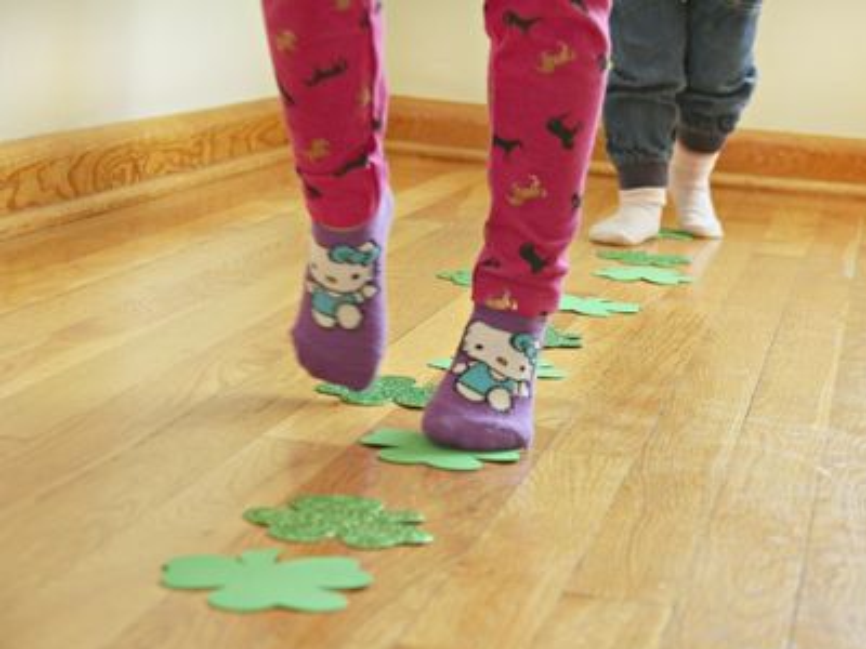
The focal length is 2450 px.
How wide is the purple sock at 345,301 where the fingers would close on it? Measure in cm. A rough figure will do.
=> 6 cm
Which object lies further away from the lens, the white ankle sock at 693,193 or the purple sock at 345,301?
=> The white ankle sock
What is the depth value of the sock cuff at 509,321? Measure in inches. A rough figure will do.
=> 72 in
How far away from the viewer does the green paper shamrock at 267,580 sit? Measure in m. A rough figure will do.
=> 1.54 m
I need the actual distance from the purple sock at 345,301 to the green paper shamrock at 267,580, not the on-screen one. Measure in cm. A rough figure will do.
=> 37 cm
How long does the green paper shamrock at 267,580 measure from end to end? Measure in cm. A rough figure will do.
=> 13 cm
